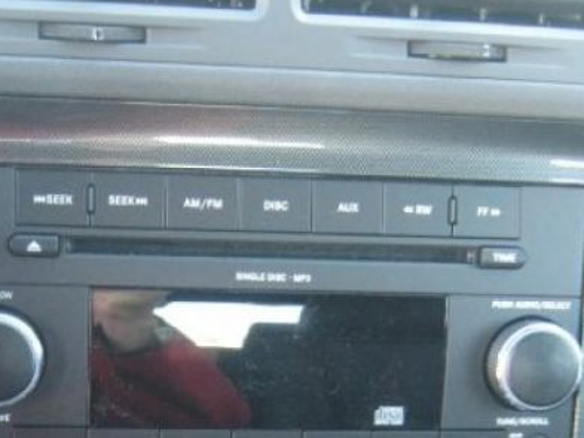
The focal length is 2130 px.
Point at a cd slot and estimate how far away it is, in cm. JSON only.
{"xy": [268, 247], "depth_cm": 64.2}
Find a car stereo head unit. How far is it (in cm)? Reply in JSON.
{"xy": [257, 330], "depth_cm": 64.7}
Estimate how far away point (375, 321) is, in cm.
65.3
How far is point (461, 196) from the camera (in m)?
0.650
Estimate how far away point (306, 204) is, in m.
0.641
